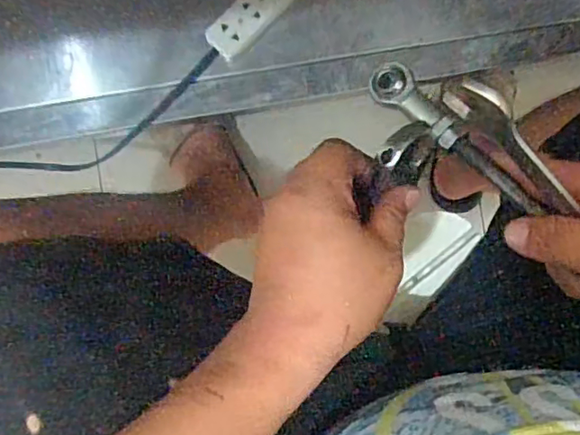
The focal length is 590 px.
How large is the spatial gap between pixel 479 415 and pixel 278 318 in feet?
0.38

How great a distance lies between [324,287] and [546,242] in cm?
12.1

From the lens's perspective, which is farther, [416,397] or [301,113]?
[301,113]

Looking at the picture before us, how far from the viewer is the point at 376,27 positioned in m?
0.67

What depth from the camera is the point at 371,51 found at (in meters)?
0.67

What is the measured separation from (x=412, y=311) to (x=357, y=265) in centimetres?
21.3

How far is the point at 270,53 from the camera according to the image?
67.0cm

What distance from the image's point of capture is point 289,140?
3.341 feet

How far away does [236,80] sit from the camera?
2.199 ft

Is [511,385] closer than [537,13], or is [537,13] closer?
[511,385]

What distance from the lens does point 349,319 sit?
1.032 ft

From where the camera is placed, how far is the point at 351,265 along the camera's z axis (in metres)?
0.32

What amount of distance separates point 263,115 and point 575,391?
765 mm

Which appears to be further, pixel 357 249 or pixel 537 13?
pixel 537 13

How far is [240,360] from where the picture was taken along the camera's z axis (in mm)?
312

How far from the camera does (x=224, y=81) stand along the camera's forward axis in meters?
0.67

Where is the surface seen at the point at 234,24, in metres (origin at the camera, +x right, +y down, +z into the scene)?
(-0.059, -0.208, 0.640)

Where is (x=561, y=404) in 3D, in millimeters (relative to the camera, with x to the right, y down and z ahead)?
(142, 98, 300)

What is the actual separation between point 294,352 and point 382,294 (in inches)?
2.23

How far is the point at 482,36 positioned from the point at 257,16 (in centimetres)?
26.8

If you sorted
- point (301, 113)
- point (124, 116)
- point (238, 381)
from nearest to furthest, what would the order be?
point (238, 381) < point (124, 116) < point (301, 113)

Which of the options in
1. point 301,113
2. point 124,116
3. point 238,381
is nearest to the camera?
point 238,381

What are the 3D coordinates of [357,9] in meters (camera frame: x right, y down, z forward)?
(0.079, -0.238, 0.669)
